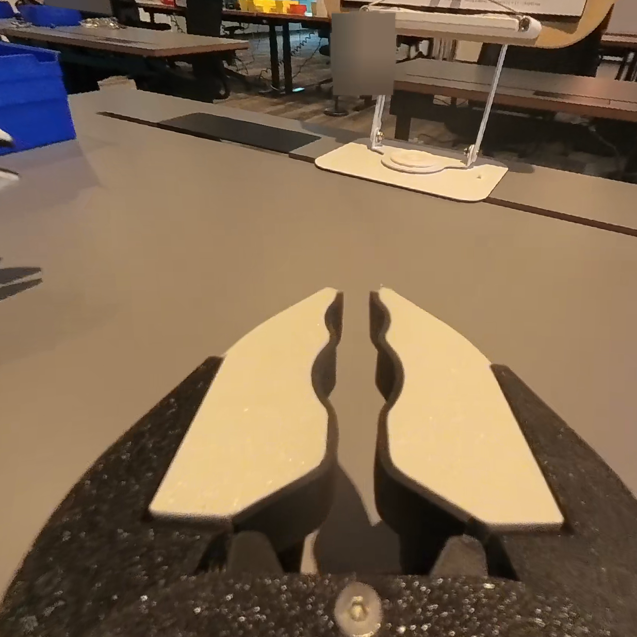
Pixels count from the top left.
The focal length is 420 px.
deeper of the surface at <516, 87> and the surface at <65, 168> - the surface at <516, 87>
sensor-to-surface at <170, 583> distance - 5.6 cm
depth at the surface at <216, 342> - 27.2 cm
